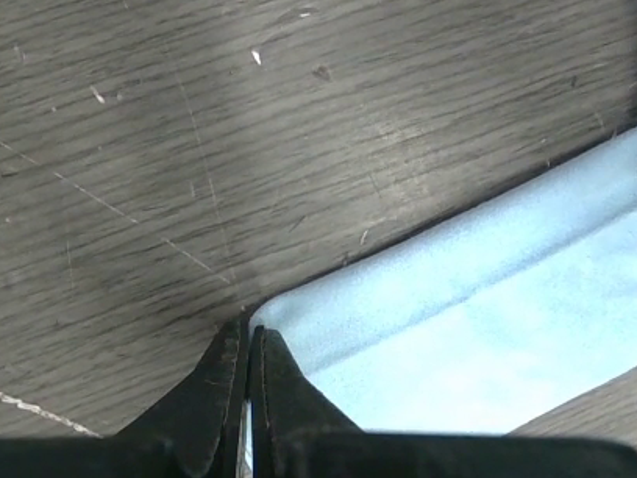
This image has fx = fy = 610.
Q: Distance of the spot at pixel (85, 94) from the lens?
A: Maybe 0.124m.
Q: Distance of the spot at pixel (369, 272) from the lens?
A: Maybe 0.154m.
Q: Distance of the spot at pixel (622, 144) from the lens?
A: Maybe 0.165m.
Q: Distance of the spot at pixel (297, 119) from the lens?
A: Maybe 0.139m.
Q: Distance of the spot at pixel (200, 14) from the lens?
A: Maybe 0.127m.
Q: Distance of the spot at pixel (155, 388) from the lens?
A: Maybe 0.148m.
